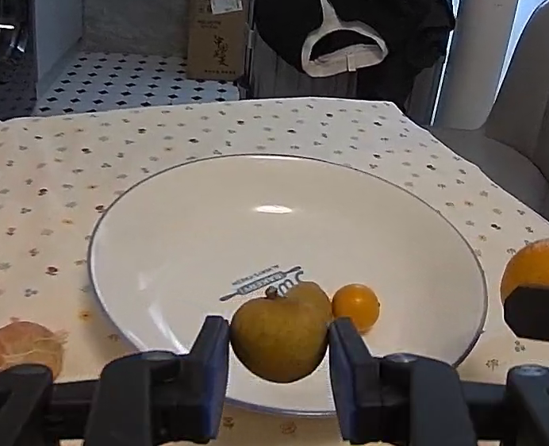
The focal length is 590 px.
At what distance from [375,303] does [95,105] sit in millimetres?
2104

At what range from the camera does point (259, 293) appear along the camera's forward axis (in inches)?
12.89

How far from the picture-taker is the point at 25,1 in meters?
1.84

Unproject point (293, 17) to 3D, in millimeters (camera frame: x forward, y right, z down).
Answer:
(1176, 40, -426)

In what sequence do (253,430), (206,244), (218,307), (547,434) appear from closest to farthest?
1. (547,434)
2. (253,430)
3. (218,307)
4. (206,244)

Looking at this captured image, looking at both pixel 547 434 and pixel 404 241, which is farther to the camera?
pixel 404 241

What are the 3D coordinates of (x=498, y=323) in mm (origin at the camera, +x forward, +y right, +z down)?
(326, 131, 60)

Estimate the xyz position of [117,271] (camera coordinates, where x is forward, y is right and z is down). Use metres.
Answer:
(0.292, -0.079, 0.025)

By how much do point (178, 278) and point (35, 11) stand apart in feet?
6.66

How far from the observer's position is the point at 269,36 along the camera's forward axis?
1.19 metres

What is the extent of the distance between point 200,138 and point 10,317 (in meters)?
0.24

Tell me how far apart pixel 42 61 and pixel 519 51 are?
177.3 centimetres

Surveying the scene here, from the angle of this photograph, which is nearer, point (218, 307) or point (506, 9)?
point (218, 307)

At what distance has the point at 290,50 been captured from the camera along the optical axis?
119.6 centimetres

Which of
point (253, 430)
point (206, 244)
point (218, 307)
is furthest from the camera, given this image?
point (206, 244)

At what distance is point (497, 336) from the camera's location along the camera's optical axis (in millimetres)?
316

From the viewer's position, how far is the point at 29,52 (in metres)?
1.97

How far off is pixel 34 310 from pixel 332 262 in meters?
0.17

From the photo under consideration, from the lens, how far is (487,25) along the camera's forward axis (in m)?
1.23

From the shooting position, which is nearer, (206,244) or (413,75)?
(206,244)

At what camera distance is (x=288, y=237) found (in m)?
0.36

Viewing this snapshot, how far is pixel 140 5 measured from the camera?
8.553ft

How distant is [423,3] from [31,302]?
1.08 m
